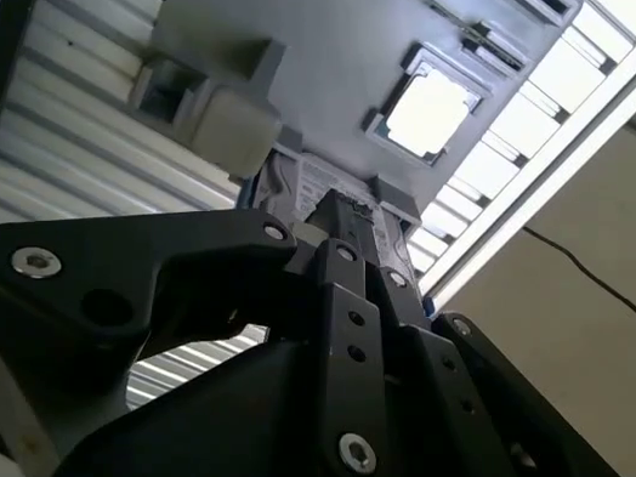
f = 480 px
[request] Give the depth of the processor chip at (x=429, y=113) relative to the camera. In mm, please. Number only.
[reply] 301
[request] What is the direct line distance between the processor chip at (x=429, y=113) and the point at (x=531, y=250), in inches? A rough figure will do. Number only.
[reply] 46
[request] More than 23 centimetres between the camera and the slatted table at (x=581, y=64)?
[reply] yes
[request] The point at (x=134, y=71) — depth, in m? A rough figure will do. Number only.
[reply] 0.31
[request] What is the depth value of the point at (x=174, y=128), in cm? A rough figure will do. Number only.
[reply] 28
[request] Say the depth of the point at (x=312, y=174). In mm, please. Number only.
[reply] 293
